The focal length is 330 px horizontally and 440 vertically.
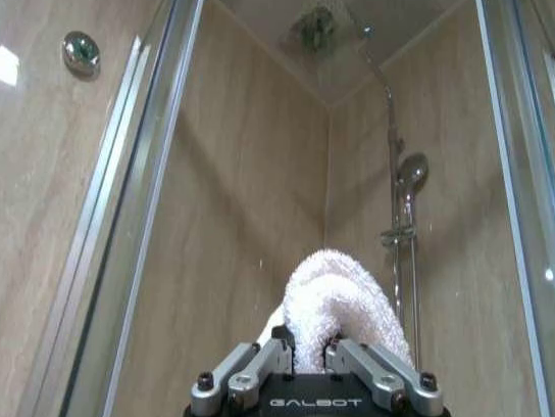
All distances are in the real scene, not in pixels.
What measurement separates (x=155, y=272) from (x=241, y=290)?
0.297 m

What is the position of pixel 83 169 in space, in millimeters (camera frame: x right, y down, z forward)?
(-535, -81, 930)

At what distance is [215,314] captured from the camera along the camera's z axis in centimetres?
106.2

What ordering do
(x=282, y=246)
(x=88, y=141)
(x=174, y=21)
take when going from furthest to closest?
(x=282, y=246) > (x=88, y=141) > (x=174, y=21)

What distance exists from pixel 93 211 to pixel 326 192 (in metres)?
0.890

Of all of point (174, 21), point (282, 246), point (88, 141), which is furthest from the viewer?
point (282, 246)

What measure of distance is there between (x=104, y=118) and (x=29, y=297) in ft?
1.406

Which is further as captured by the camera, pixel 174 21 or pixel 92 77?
pixel 92 77

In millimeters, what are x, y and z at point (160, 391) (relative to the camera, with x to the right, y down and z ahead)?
(-321, 377, 903)

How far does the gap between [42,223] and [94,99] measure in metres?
0.318

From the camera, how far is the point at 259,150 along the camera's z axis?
130.4 cm

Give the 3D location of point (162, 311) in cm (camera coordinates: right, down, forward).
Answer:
(-33.1, 22.2, 95.7)

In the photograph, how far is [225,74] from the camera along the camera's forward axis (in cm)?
129.8

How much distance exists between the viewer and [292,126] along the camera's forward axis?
140.3cm

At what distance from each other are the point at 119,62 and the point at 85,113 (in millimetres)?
185

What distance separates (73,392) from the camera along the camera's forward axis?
0.445 meters

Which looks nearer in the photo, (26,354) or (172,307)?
(26,354)

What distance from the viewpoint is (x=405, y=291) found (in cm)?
99.2

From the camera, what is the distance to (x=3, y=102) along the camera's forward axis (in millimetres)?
857

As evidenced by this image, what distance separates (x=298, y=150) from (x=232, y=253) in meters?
0.472

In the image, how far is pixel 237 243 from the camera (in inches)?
45.93

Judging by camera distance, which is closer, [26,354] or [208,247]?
[26,354]

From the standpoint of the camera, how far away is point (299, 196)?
4.563 feet
